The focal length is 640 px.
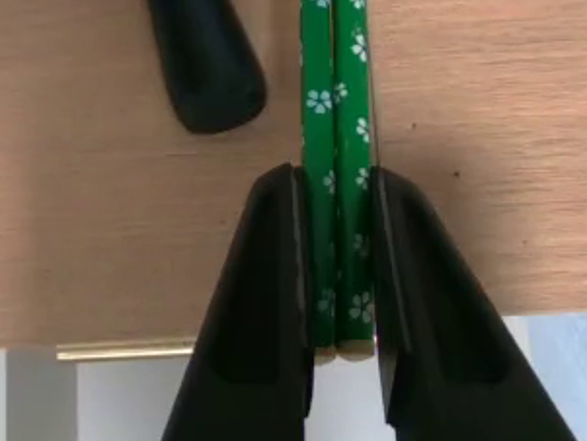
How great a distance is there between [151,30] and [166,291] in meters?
0.07

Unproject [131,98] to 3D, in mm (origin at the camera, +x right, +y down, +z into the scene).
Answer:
(-45, -34, 175)

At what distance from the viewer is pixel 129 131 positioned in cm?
17.3

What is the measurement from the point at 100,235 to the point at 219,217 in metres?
0.03

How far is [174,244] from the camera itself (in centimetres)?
16.9

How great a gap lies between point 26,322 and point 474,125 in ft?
0.43

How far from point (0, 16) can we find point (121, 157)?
0.178ft

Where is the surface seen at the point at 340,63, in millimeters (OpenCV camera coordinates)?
(10, -33, 133)

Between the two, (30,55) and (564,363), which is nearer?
(30,55)

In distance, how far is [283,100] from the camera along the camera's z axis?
0.17m

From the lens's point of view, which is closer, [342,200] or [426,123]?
[342,200]

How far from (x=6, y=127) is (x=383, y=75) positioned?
0.10 meters

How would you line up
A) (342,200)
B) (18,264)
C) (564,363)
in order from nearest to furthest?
(342,200) → (18,264) → (564,363)

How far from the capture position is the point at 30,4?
0.18m

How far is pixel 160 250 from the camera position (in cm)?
16.9

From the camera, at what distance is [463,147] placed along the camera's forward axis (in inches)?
6.80

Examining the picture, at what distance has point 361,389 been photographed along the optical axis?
554mm

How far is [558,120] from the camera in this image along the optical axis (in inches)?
6.89

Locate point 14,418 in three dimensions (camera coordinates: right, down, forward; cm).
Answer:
(-18.2, 12.9, 41.6)

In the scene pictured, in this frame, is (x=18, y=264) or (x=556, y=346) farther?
(x=556, y=346)

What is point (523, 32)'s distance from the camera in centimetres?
17.9

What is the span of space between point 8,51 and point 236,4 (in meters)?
0.07

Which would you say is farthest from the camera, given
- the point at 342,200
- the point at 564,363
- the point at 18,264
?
the point at 564,363
